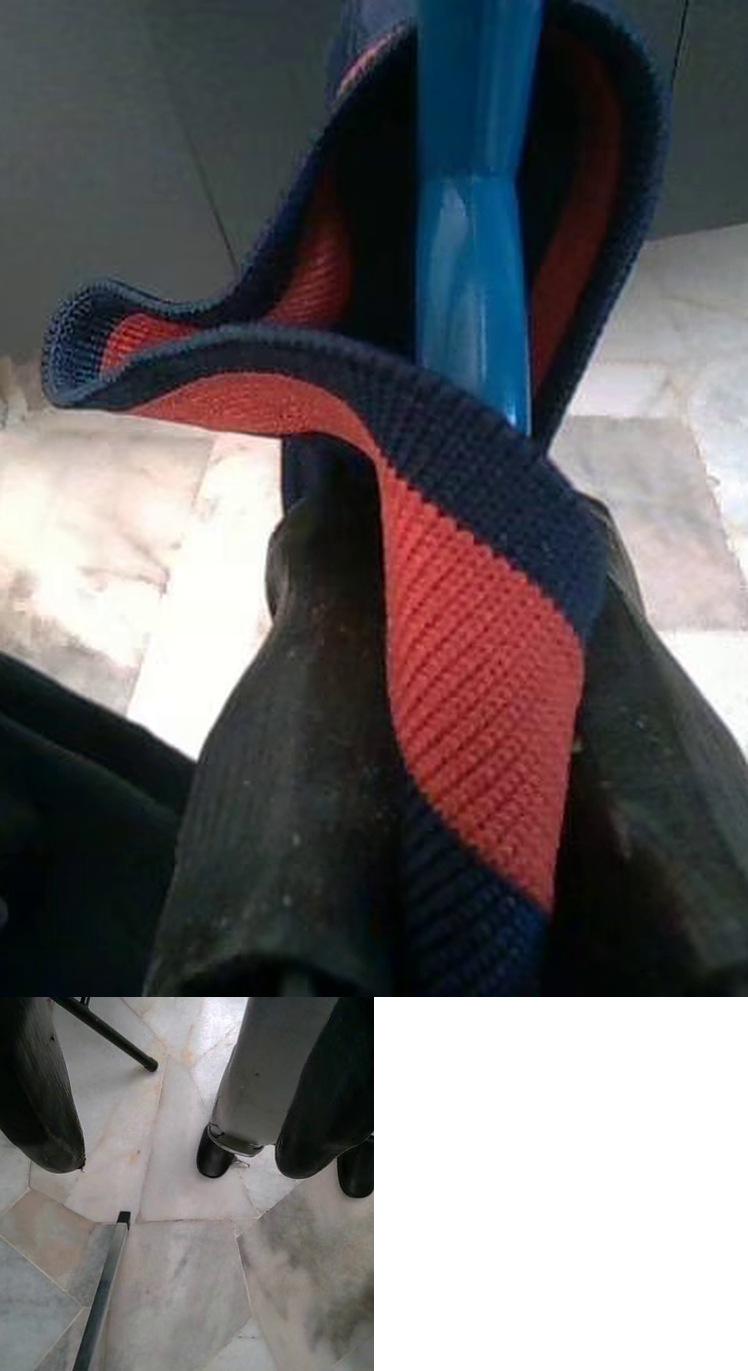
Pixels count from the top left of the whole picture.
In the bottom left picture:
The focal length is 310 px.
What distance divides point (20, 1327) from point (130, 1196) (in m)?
0.342

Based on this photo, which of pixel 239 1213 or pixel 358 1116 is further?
pixel 239 1213

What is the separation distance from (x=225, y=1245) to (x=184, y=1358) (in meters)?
0.233

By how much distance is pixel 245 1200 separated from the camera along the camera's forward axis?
0.619 m

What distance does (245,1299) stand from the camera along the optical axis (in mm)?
607

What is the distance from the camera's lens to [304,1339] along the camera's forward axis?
60.3 cm

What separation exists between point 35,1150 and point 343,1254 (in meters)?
0.651

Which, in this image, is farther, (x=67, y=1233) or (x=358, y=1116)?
(x=67, y=1233)

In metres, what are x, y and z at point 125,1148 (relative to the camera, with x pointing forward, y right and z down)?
(0.624, -0.123, -0.071)

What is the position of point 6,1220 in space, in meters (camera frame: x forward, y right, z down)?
(0.614, -0.365, 0.073)

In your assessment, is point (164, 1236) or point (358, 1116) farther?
point (164, 1236)

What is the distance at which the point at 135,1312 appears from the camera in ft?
1.973

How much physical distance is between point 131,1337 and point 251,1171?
1.313ft

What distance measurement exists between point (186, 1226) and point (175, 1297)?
0.140 m

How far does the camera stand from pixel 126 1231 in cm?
57.1

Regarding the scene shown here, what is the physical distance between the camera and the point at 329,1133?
0.076 m

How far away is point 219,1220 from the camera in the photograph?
0.616m

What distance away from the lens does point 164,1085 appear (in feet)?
2.071

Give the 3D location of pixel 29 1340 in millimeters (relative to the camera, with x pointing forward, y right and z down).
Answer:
(599, -313, 312)

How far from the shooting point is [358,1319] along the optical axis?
1.984ft

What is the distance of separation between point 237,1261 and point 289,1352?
0.199m
